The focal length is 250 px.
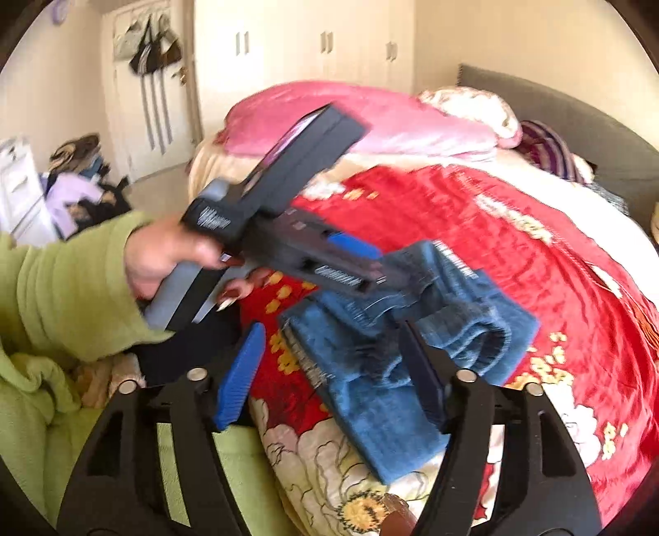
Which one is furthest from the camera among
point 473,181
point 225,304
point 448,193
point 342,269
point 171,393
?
point 473,181

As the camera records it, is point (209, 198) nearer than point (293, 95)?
Yes

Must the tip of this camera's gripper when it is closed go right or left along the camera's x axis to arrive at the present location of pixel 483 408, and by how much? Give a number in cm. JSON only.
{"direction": "right", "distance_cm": 4.2}

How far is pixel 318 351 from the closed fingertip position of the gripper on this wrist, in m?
0.072

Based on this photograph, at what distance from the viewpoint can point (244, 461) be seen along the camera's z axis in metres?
0.177

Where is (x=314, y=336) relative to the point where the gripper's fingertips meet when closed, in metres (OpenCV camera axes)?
(-0.013, 0.023, 0.071)

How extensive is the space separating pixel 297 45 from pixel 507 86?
6.068 ft

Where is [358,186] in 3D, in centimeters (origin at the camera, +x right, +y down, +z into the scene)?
(5.9, -15.7, 50.0)

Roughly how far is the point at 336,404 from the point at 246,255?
0.452ft

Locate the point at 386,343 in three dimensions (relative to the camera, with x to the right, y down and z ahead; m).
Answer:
(0.043, 0.060, 0.182)

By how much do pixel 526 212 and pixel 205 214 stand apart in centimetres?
64.6

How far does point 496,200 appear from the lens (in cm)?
49.5

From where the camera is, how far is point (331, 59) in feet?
6.089

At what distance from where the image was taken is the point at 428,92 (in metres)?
1.041

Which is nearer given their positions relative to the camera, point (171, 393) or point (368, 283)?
point (171, 393)

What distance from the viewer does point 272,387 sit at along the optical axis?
219 millimetres

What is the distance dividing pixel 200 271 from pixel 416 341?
139mm

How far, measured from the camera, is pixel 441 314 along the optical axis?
0.191m

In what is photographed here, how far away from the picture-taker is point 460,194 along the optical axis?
0.476 m

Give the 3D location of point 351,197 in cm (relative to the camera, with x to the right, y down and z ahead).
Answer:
(4.3, -12.3, 46.4)

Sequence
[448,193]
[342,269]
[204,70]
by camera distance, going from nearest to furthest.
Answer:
[342,269] → [448,193] → [204,70]

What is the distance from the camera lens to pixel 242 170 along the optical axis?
600 mm

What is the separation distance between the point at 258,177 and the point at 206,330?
0.684 feet

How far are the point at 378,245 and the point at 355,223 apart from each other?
0.065m

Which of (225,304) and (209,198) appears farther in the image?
(225,304)

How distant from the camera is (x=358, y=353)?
19.1 centimetres

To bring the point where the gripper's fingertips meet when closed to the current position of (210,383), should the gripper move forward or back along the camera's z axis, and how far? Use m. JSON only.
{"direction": "back", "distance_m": 0.059}
